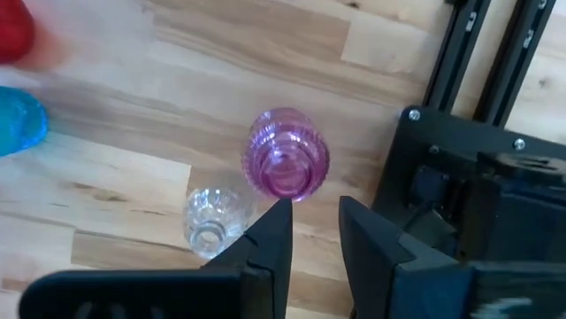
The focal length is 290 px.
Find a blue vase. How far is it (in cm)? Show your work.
Position in the image: (22, 110)
Endpoints: (23, 91), (23, 149)
Apparent size = 149 − 91 = 58 px
Actual size ≈ 5.1 cm
Depth = focal length × actual size / apparent size = 290 × 5.1 / 58 = 25.5 cm
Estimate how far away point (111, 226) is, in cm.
29.1
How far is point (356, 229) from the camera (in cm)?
8.2
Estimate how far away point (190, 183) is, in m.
0.28
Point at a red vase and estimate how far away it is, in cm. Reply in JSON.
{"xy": [16, 20], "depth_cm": 23.2}
